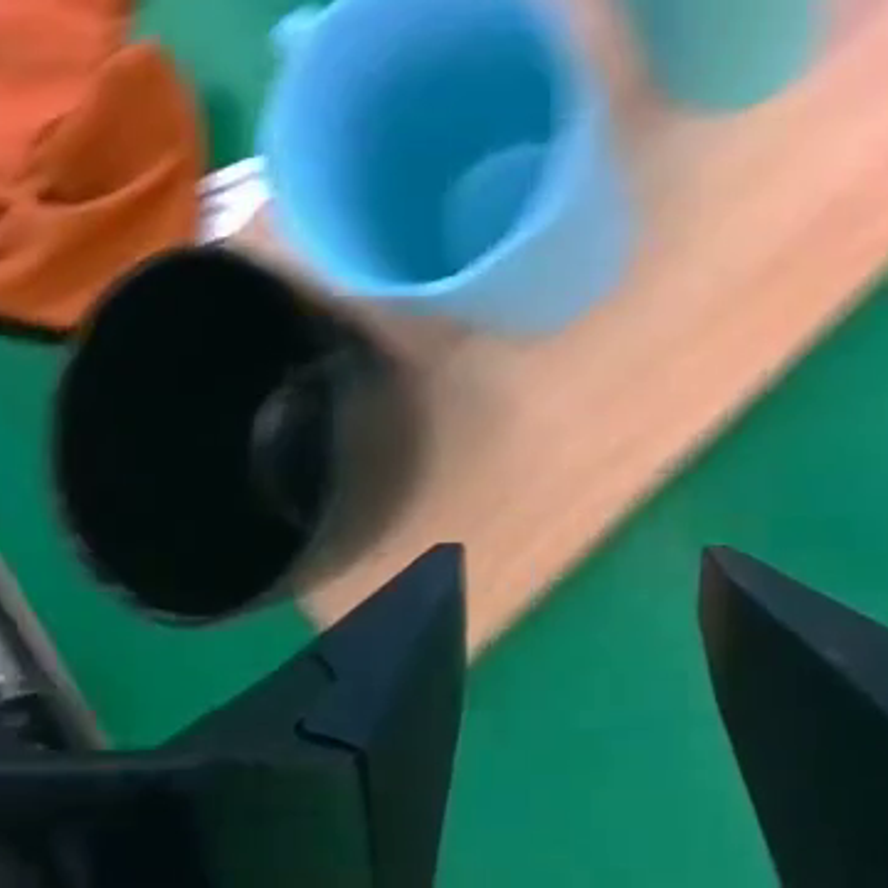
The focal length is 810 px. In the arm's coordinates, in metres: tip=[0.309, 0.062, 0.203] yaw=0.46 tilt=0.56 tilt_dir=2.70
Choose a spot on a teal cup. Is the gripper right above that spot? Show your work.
Teal cup: at (731, 48)
Spot straight below the gripper: (758, 533)
Gap right in the picture: about 0.004 m
Gap up in the picture: about 0.142 m
Picture right, in the arm's axes = (cos(yaw), sin(yaw)) = (cos(0.46), sin(0.46)) = (0.896, 0.444)
Picture up, in the arm's axes = (-sin(yaw), cos(yaw)) = (-0.444, 0.896)
Move = gap right * picture right + gap up * picture up = 0.004 * (0.896, 0.444) + 0.142 * (-0.444, 0.896) = (-0.059, 0.129) m
New position = tip + move = (0.309, 0.062) + (-0.059, 0.129) = (0.250, 0.191) m
Distance to move = sqrt((-0.059)^2 + 0.129^2) = 0.142 m
Lined up (within 0.02 m)? 0.142 >= 0.02, so no
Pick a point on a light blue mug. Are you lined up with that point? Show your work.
Light blue mug: at (435, 136)
Spot straight below the gripper: (758, 533)
Gap right in the picture: about -0.090 m
Gap up in the picture: about 0.131 m
Picture right, in the arm's axes = (cos(yaw), sin(yaw)) = (cos(0.46), sin(0.46)) = (0.896, 0.444)
Picture up, in the arm's axes = (-sin(yaw), cos(yaw)) = (-0.444, 0.896)
Move = gap right * picture right + gap up * picture up = -0.090 * (0.896, 0.444) + 0.131 * (-0.444, 0.896) = (-0.139, 0.077) m
New position = tip + move = (0.309, 0.062) + (-0.139, 0.077) = (0.170, 0.139) m
Distance to move = sqrt((-0.139)^2 + 0.077^2) = 0.159 m
Lined up (within 0.02 m)? 0.159 >= 0.02, so no
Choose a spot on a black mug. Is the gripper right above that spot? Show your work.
Black mug: at (230, 408)
Spot straight below the gripper: (758, 533)
Gap right in the picture: about -0.197 m
Gap up in the picture: about 0.049 m
Picture right, in the arm's axes = (cos(yaw), sin(yaw)) = (cos(0.46), sin(0.46)) = (0.896, 0.444)
Picture up, in the arm's axes = (-sin(yaw), cos(yaw)) = (-0.444, 0.896)
Move = gap right * picture right + gap up * picture up = -0.197 * (0.896, 0.444) + 0.049 * (-0.444, 0.896) = (-0.198, -0.044) m
New position = tip + move = (0.309, 0.062) + (-0.198, -0.044) = (0.111, 0.018) m
Distance to move = sqrt((-0.198)^2 + (-0.044)^2) = 0.203 m
Lined up (within 0.02 m)? 0.203 >= 0.02, so no
